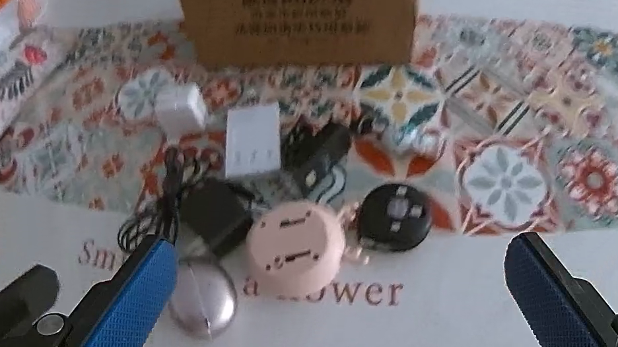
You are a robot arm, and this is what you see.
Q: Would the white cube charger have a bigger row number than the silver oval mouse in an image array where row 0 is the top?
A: no
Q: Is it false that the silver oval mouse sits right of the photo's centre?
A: yes
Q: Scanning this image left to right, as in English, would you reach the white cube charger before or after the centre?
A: before
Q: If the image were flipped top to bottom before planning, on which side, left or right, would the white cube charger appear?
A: left
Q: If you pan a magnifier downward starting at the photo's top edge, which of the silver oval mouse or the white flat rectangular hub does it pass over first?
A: the white flat rectangular hub
